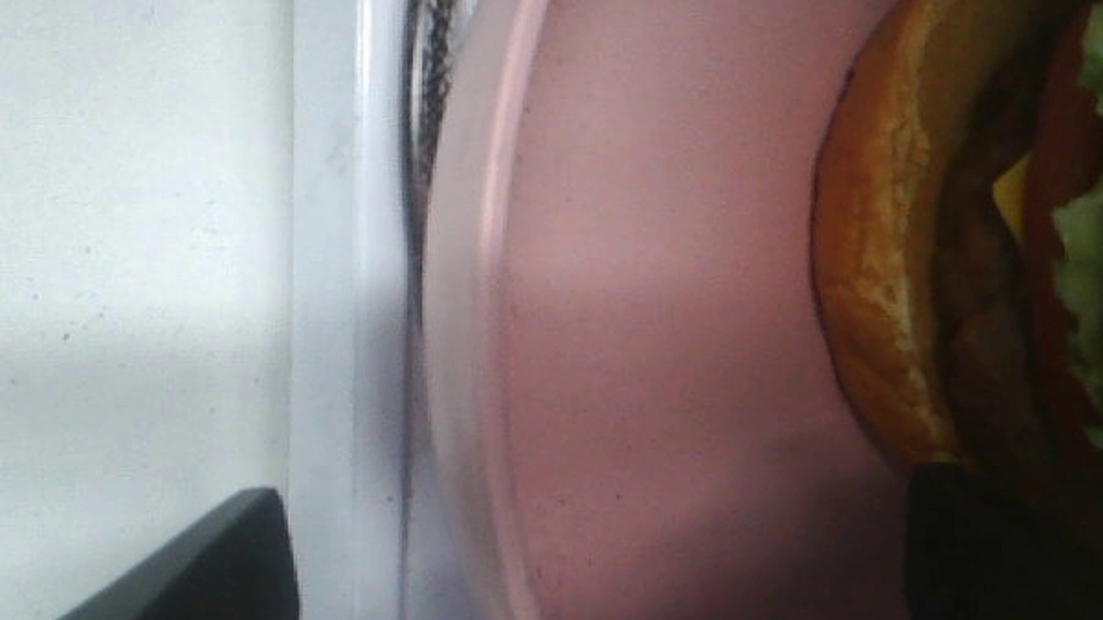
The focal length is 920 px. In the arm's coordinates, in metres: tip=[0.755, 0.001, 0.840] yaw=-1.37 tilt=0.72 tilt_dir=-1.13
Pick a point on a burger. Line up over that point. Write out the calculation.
Burger: pixel (993, 222)
Going straight down, the gripper lands at: (527, 507)
Offset right in the picture ≈ 0.065 m
Offset up in the picture ≈ 0.039 m
Picture right, in the arm's axes = (cos(yaw), sin(yaw)) = (cos(-1.37), sin(-1.37)) = (0.199, -0.980)
Picture up, in the arm's axes = (-sin(yaw), cos(yaw)) = (0.980, 0.199)
Move = offset right × picture right + offset up × picture up = 0.065 × (0.199, -0.980) + 0.039 × (0.980, 0.199) = (0.051, -0.056) m
Target = tip + move = (0.755, 0.001) + (0.051, -0.056) = (0.806, -0.055) m
Distance to move = √(0.051² + (-0.056)²) = 0.076 m
Lined up before the move (within 0.02 m)? 0.076 ≥ 0.02, so no
